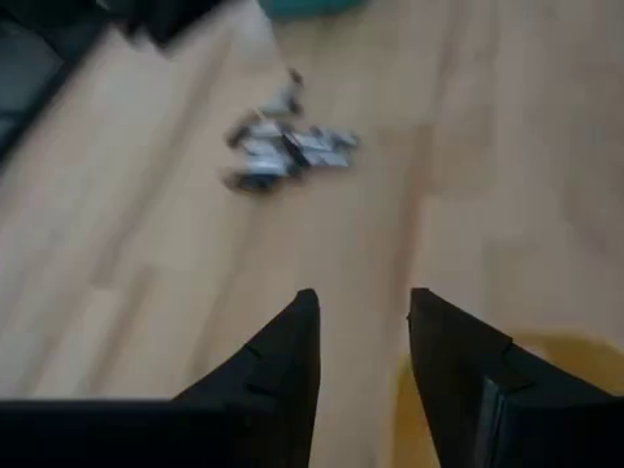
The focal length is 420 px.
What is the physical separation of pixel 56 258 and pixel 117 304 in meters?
0.109

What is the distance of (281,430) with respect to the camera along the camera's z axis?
0.062m

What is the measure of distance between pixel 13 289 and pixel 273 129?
0.290 metres

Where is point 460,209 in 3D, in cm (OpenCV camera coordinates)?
(10.4, -1.7, 29.4)

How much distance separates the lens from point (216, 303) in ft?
1.036

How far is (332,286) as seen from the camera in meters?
0.293

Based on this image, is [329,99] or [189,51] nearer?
[329,99]

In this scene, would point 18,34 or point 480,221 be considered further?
point 18,34

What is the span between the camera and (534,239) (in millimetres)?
265

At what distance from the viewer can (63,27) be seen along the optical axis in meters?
2.675

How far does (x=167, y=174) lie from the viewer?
42.0 cm

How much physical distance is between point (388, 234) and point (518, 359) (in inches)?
9.32

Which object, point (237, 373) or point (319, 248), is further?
point (319, 248)

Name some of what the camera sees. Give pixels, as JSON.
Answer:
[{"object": "yellow tray", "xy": [597, 368]}]

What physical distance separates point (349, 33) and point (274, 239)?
263 millimetres

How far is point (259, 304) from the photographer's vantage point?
30.3cm

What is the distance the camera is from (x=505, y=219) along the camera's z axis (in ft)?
0.918

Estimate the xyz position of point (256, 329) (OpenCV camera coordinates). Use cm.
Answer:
(-3.8, 6.7, 29.3)
